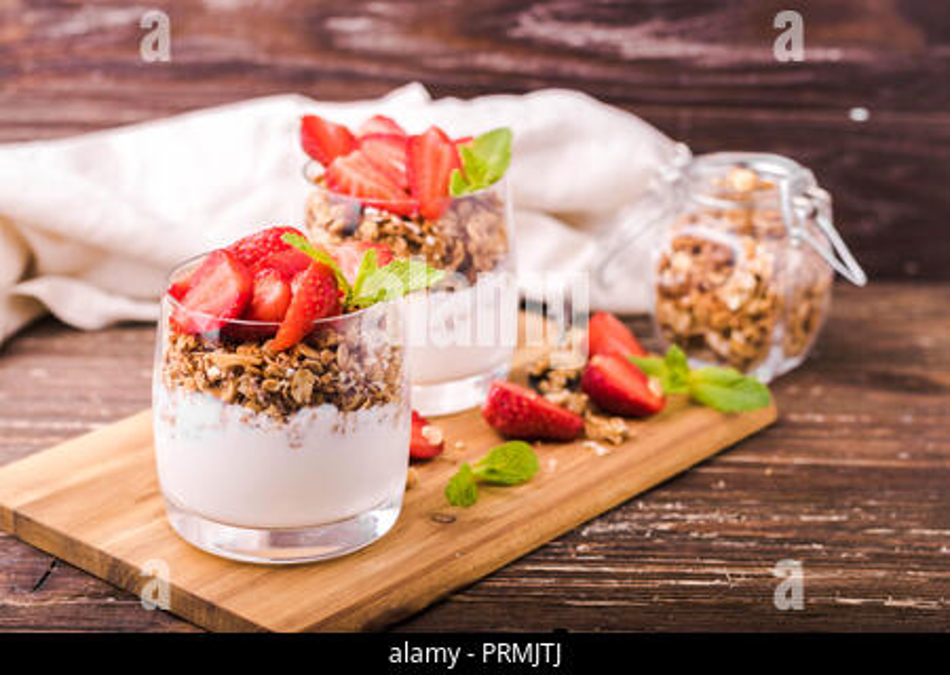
the white yogurt at (277, 460) actual length (cm):
8.0
gripper opening for the glass of parfait at (279, 410) (cm):
8.1
approx. length of the red strawberry at (528, 414) (cm):
3.8
object length the mint sprig at (372, 275) (cm):
5.2
